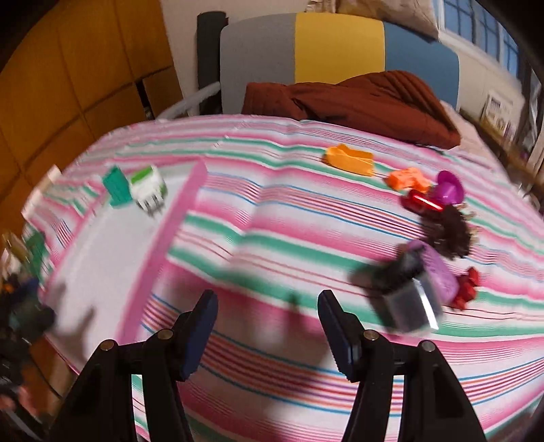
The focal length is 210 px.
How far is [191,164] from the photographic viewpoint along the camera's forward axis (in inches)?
10.62

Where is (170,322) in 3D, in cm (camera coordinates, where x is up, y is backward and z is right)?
(-7.5, -16.0, -8.6)

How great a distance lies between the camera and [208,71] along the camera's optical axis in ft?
2.71

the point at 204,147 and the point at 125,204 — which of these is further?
the point at 204,147

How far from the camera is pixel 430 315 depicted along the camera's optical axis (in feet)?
0.35

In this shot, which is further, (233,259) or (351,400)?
(233,259)

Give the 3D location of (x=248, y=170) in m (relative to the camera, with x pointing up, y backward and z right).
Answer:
(0.093, -0.279, -0.026)

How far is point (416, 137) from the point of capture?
0.29m

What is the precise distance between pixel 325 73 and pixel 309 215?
31.54 inches

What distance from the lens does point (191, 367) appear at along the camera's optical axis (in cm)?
6.5

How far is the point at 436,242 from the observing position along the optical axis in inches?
6.69

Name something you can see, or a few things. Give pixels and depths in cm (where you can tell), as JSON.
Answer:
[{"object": "teal stand", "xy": [117, 187], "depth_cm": 25.1}, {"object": "white-and-green cube", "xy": [149, 189], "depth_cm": 22.4}, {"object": "orange block", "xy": [350, 160], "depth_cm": 24.8}, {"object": "magenta cup", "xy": [449, 190]}, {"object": "pink-rimmed tray", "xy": [160, 238], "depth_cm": 18.4}, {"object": "small red toy", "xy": [468, 287]}]

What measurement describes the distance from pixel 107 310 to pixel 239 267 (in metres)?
0.16

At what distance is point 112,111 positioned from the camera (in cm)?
70.1

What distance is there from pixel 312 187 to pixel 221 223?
0.12m

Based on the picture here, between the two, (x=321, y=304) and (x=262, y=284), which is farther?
(x=262, y=284)

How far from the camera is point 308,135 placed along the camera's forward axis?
329 mm

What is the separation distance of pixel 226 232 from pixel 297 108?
0.34 metres
